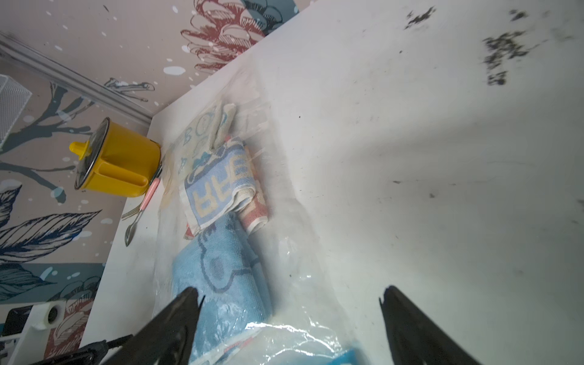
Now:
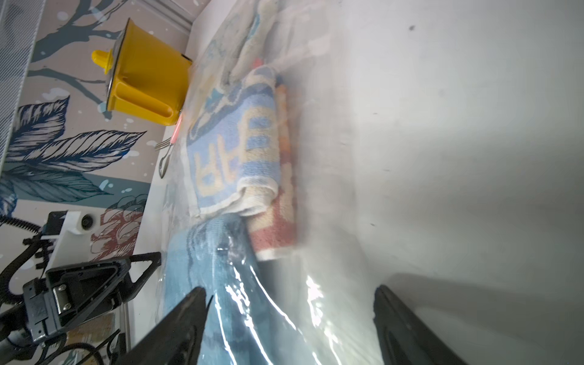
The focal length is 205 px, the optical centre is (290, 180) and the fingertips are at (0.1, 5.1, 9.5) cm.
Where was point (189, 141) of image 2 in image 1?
[187, 185]
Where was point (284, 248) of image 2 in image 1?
[263, 216]
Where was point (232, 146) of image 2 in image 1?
[223, 178]
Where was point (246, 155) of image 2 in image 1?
[236, 177]
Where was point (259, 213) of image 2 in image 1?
[247, 205]
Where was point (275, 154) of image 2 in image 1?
[251, 173]
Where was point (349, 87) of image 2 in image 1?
[281, 140]
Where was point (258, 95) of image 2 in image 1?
[236, 150]
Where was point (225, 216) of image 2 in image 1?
[227, 213]
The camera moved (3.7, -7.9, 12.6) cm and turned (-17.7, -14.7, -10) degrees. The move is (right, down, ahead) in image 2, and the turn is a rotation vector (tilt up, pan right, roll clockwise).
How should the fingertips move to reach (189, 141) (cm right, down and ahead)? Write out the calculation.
Same point in image 1: (187, 185)
Lens distortion: small
With the camera's turn undone = (187, 185) rotated by (17.7, 14.7, 10) degrees = (249, 109)
Shift in x = 249 - 189 = 60 px
Pixels from centre = 249 - 290 = -41 px
Depth = (focal length × move right - pixels from centre × move ahead) / shift = (205 × 3.7 - (-41) × 12.6) / 60 = (758.5 - (-516.6)) / 60 = 1275.1 / 60 = 21.3 cm
Right of the camera ≈ -10.5 cm
Down from the camera ≈ -3.8 cm
Offset = (right, down, depth) - fingertips = (-10.5, -3.8, 21.3) - (0.1, 5.1, 9.5) = (-10.6, -8.9, 11.8) cm
If I closed now, would that point be between the fingertips? no
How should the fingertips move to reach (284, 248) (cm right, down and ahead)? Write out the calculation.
Same point in image 1: (263, 216)
Lens distortion: small
With the camera's turn undone = (263, 216) rotated by (17.7, 14.7, 10) degrees = (316, 152)
Shift in y = 152 - 248 = -96 px
Pixels from centre = 152 - 180 = -28 px
Depth = (focal length × move down - pixels from centre × move ahead) / shift = (205 × (-7.9) - (-28) × 12.6) / (-96) = (-1619.5 - (-352.8)) / (-96) = -1266.7 / (-96) = 13.2 cm
Right of the camera ≈ -0.4 cm
Down from the camera ≈ 4.1 cm
Offset = (right, down, depth) - fingertips = (-0.4, 4.1, 13.2) - (0.1, 5.1, 9.5) = (-0.5, -1.0, 3.7) cm
If I closed now, would that point be between the fingertips? no
